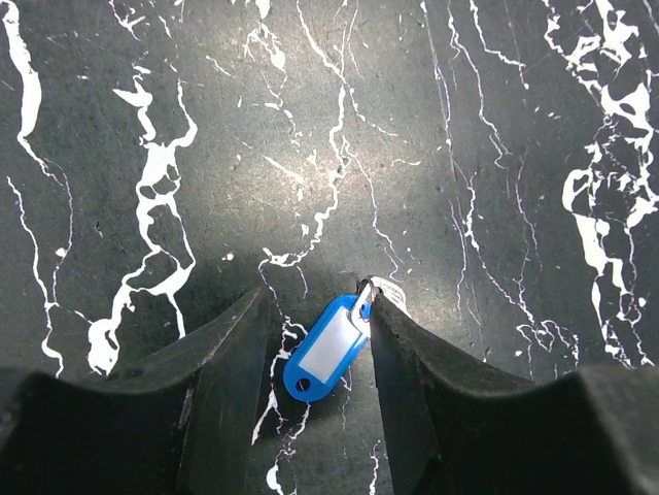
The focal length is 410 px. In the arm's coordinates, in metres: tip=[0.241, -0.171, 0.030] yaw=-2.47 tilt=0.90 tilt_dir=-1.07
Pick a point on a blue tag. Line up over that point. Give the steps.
Blue tag: at (333, 344)
Spot straight below the gripper: (309, 297)
Gap right in the image ≈ 0.009 m
Gap up in the image ≈ -0.019 m
Image right, in the arm's axes = (cos(yaw), sin(yaw)) = (cos(-2.47), sin(-2.47)) = (-0.783, -0.622)
Image up, in the arm's axes = (-sin(yaw), cos(yaw)) = (0.622, -0.783)
Move = gap right × image right + gap up × image up = 0.009 × (-0.783, -0.622) + (-0.019) × (0.622, -0.783) = (-0.019, 0.009) m
New position = tip + move = (0.241, -0.171) + (-0.019, 0.009) = (0.222, -0.162) m
Length of the move = √((-0.019)² + 0.009²) = 0.021 m
Lined up before the move (within 0.02 m)? 0.021 ≥ 0.02, so no
